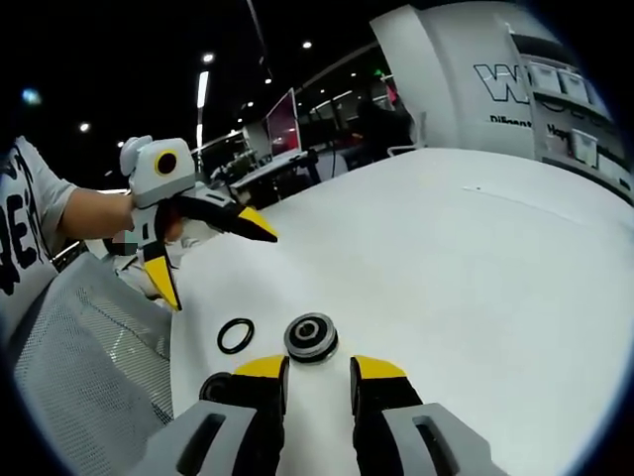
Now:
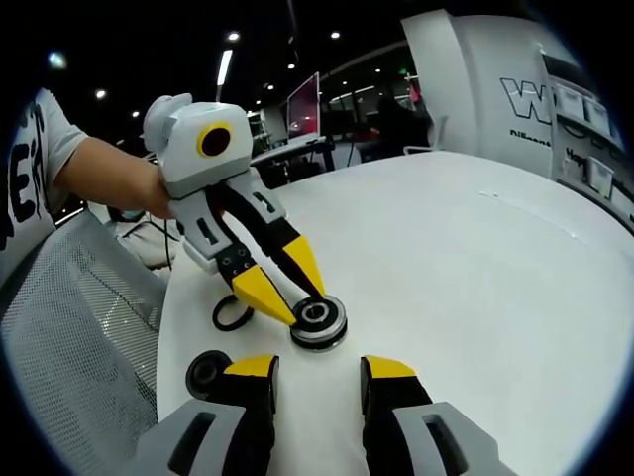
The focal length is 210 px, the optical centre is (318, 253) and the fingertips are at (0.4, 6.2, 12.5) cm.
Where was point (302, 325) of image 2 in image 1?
[296, 342]
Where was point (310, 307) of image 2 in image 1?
[302, 326]
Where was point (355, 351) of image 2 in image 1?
[346, 361]
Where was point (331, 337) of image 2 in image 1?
[323, 350]
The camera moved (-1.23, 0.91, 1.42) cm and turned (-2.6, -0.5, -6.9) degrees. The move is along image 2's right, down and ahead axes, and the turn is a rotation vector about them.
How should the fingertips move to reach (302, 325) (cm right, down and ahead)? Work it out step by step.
Same point in image 1: (296, 342)
Lens distortion: too large to triangulate
Estimated depth: about 13.8 cm
Right of the camera: about -1.1 cm
Down from the camera: about 4.9 cm
From the fingertips = (right, down, depth) - fingertips = (-1.1, 4.9, 13.8) - (0.4, 6.2, 12.5) = (-1.5, -1.3, 1.3) cm
Would the fingertips close on that exact spot? maybe
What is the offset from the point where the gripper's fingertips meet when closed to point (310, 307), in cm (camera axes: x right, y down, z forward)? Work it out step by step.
Same point in image 1: (302, 326)
Lens distortion: too large to triangulate
Estimated depth: about 14.9 cm
Right of the camera = (x - centre x) * depth / focal length = (310 - 318) * 14.9 / 210 = -0.6 cm
Down from the camera = (y - centre y) * depth / focal length = (307 - 253) * 14.9 / 210 = 3.8 cm
From the fingertips = (right, down, depth) - fingertips = (-0.6, 3.8, 14.9) - (0.4, 6.2, 12.5) = (-1.0, -2.4, 2.4) cm
Would the fingertips close on that exact spot? no
